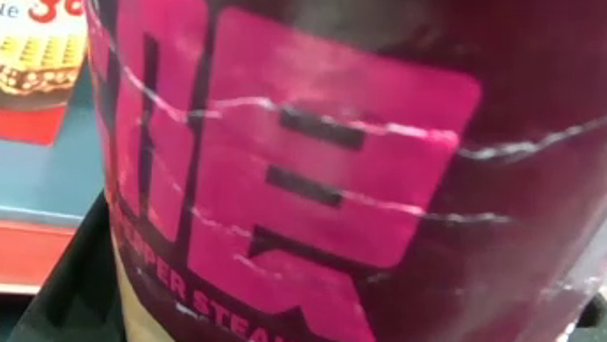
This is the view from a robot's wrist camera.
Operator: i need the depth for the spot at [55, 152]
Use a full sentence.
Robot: The spot at [55, 152] is at a depth of 34.3cm.
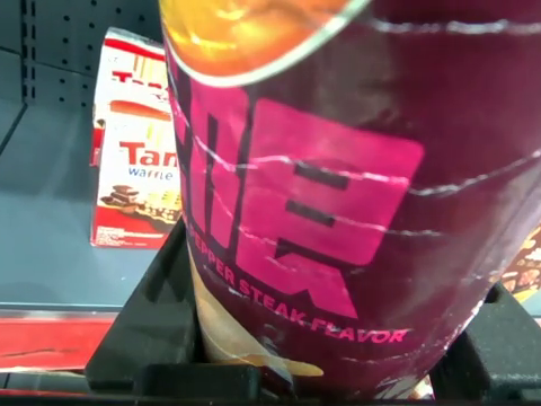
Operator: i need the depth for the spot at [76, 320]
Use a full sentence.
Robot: The spot at [76, 320] is at a depth of 25.7cm.
